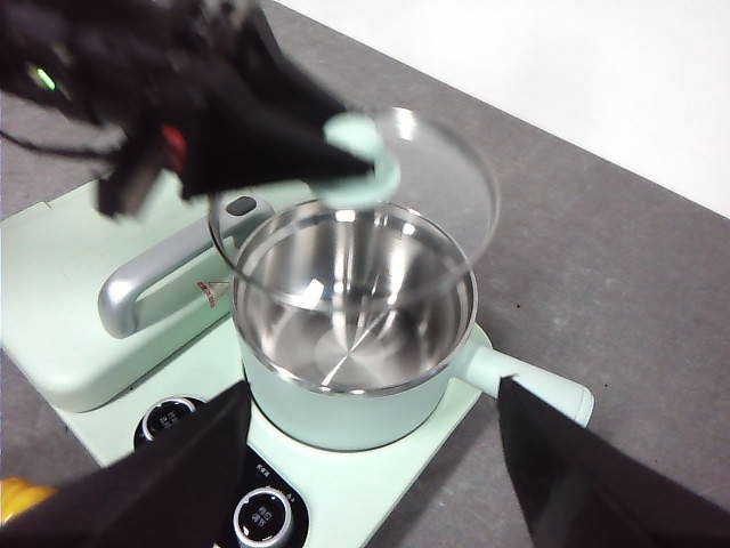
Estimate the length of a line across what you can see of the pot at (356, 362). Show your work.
Physical size ≈ 15.0 cm
Opposite edges: (395, 205), (420, 424)
Size in pixels = √((420 - 395)² + (424 - 205)²) = 220 px
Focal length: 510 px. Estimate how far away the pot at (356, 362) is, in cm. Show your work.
Distance = focal length × physical size / size in pixels = 510 × 15.0 / 220 = 34.8 cm
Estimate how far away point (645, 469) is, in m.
0.08
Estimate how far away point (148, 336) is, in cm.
34.9
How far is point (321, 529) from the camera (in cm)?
30.9
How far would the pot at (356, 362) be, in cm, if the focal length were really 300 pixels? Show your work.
Distance = focal length × physical size / size in pixels = 300 × 15.0 / 220 = 20.5 cm
